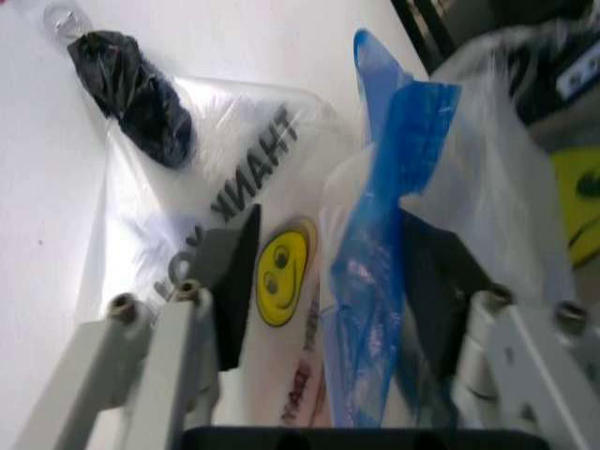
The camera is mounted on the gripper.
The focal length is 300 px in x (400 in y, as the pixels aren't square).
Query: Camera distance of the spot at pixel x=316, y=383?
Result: Roughly 0.327 m.
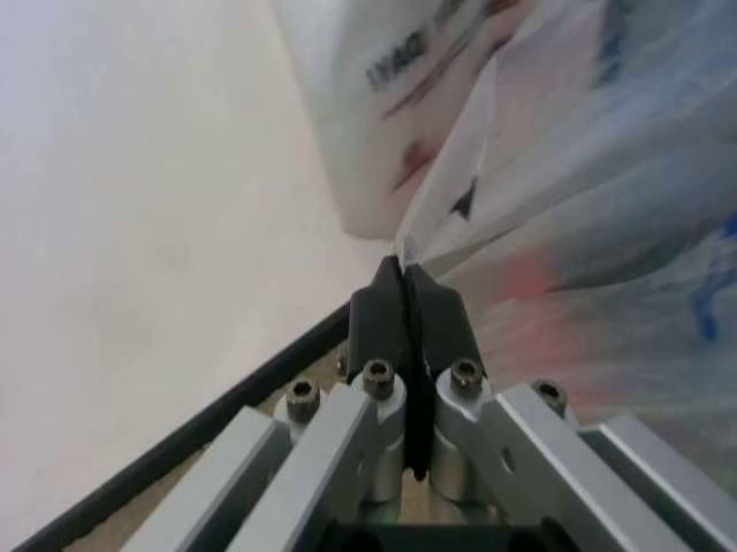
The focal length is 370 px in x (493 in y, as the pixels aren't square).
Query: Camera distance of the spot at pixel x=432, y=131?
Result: Roughly 0.329 m.
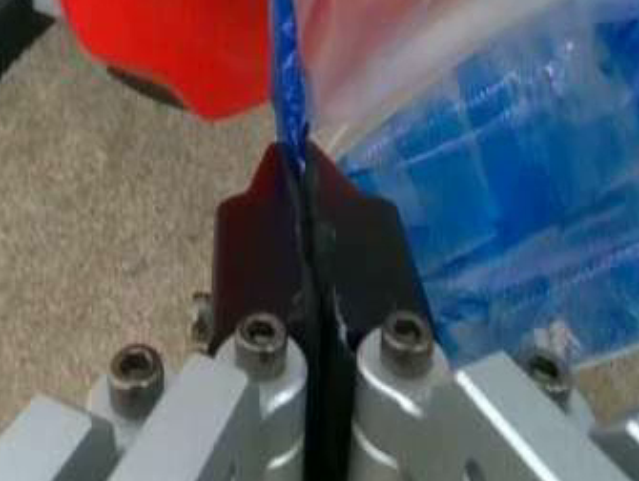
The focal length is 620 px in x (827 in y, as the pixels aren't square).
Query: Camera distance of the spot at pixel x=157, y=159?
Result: Roughly 0.447 m.
